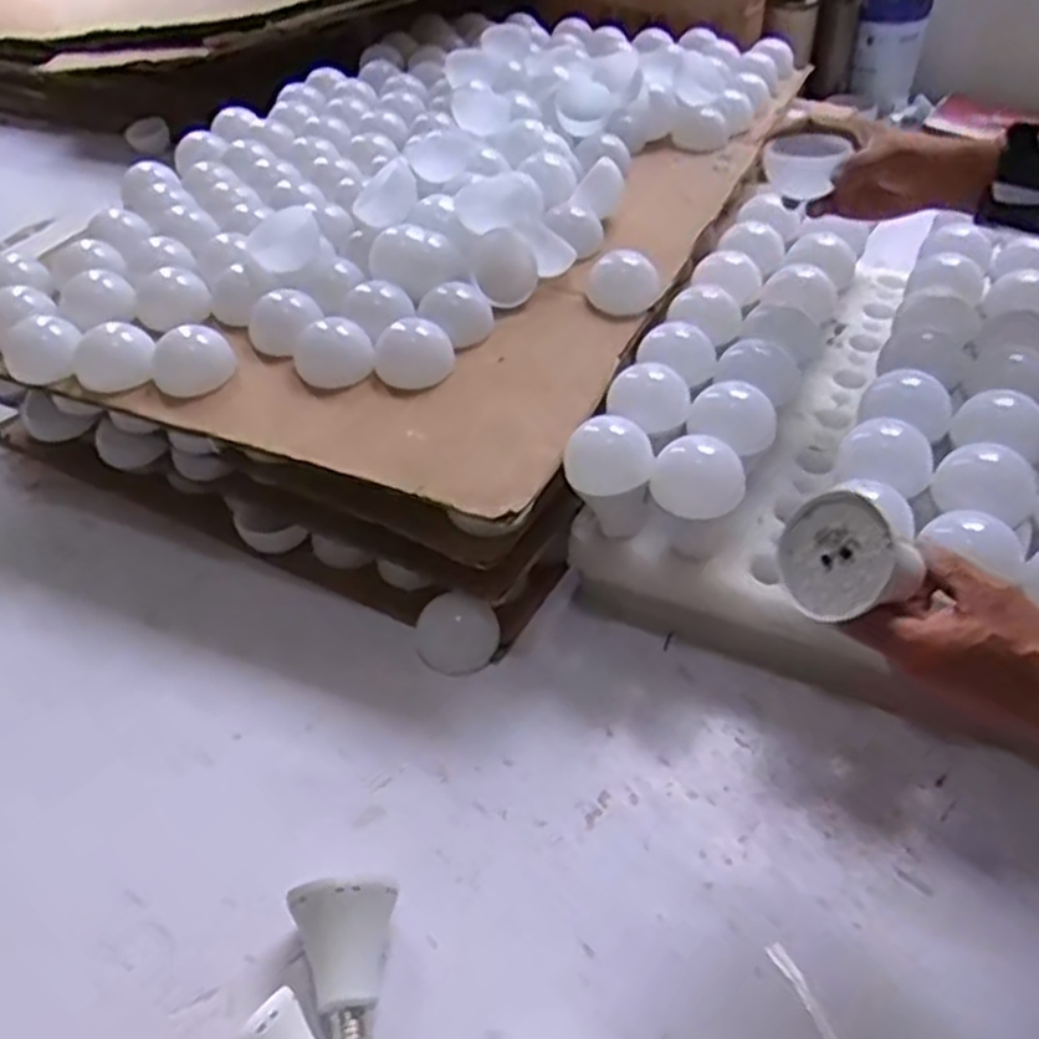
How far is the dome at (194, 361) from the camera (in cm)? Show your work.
Endpoints: (152, 362), (237, 362)
Actual size ≈ 7.0 cm
Size in the image = 237 − 152 = 85 px
Focal length ≈ 950 px
Distance from the camera = focal length × actual size / size in the image = 950 × 7.0 / 85 = 78.2 cm
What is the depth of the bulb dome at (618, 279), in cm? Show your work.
Endpoints: (585, 285), (661, 285)
Actual size ≈ 6.9 cm
Size in the image = 661 − 585 = 76 px
Distance from the camera = focal length × actual size / size in the image = 950 × 6.9 / 76 = 86.2 cm
